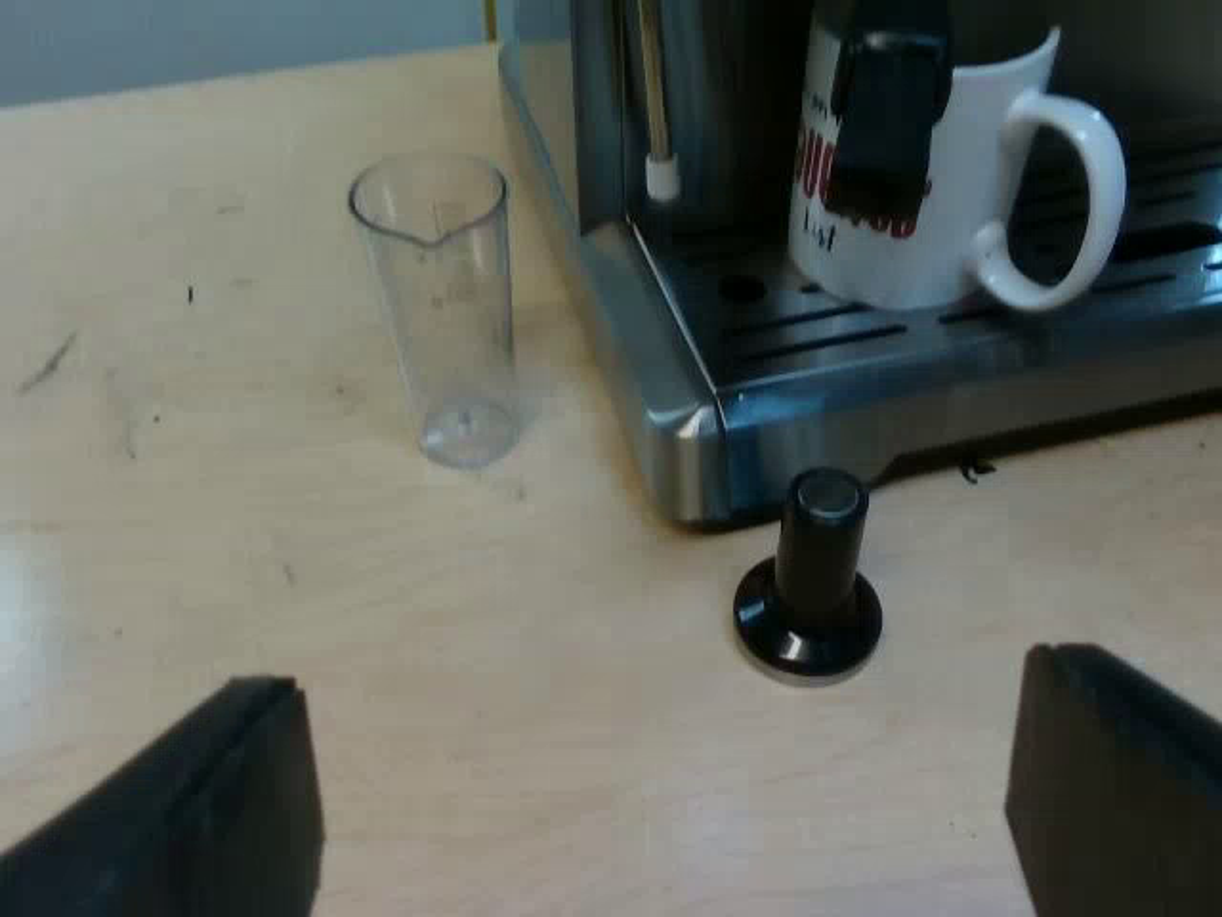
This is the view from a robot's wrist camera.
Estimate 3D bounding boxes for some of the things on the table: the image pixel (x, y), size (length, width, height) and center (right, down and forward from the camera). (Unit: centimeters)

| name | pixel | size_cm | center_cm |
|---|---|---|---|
| black coffee tamper | [804, 612] | [4.7, 3.3, 7.0] | [6.4, 3.9, 36.6] |

